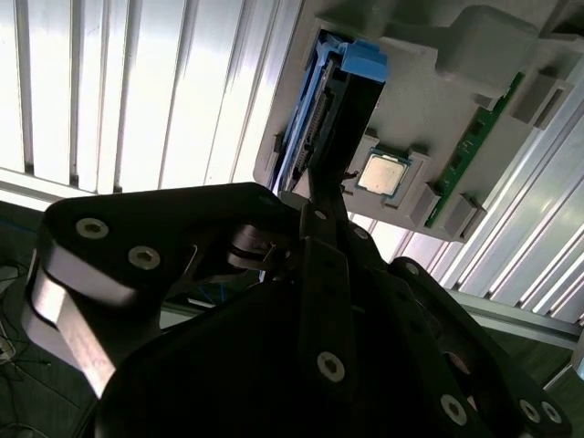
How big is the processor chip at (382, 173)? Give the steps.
Actual span ≈ 3.3 cm
Endpoints: (374, 192), (390, 156)
Apparent span = √((390 − 374)² + (192 − 156)²) = 39 px
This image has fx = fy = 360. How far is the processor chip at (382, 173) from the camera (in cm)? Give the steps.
Distance from the camera = focal length × actual span / apparent span = 360 × 3.3 / 39 = 30.5 cm
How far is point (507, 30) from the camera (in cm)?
13.5
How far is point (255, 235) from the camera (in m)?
0.11
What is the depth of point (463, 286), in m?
0.38
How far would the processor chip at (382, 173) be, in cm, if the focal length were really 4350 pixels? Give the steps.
Distance from the camera = focal length × actual span / apparent span = 4350 × 3.3 / 39 = 368.1 cm
